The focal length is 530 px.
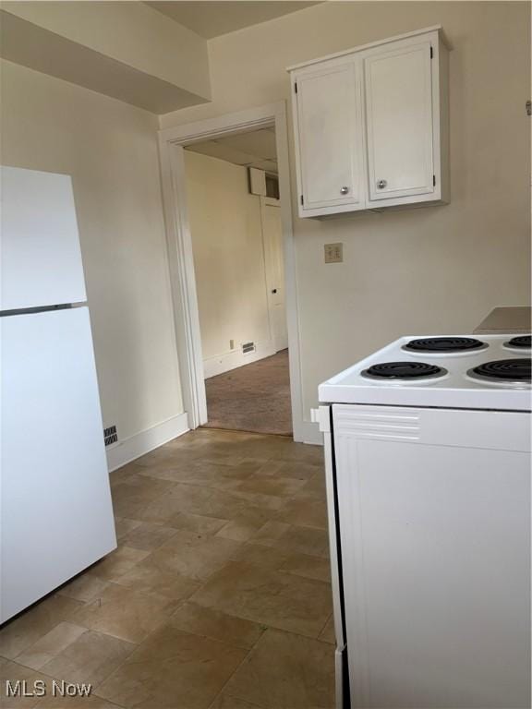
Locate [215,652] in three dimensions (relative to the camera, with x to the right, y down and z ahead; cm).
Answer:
(-16, 94, 166)

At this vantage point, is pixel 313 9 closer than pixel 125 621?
No

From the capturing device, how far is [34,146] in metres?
2.78

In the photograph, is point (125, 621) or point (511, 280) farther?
point (511, 280)

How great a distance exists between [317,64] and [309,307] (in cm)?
137

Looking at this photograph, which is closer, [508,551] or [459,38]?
[508,551]

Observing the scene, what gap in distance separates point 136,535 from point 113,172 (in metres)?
2.19

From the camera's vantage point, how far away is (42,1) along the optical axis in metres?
2.30

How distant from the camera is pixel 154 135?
364 centimetres

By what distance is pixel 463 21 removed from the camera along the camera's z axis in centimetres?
268

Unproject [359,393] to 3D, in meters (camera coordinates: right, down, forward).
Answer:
(0.18, 0.08, 1.04)

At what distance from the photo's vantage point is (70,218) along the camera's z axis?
198 cm

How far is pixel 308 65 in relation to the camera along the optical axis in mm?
2758

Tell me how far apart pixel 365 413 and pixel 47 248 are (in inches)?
55.0

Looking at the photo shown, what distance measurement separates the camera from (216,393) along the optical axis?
16.9ft

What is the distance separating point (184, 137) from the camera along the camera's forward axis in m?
3.57

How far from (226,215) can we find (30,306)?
15.3 ft

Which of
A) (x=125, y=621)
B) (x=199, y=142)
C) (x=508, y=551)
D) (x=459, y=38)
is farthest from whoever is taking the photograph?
(x=199, y=142)

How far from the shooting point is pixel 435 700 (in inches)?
41.5

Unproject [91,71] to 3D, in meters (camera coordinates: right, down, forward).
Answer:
(-0.94, -1.53, 2.84)

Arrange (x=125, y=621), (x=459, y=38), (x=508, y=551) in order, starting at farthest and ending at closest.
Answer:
(x=459, y=38) > (x=125, y=621) > (x=508, y=551)

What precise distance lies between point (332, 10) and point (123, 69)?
1220 millimetres

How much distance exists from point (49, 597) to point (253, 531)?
2.86 ft
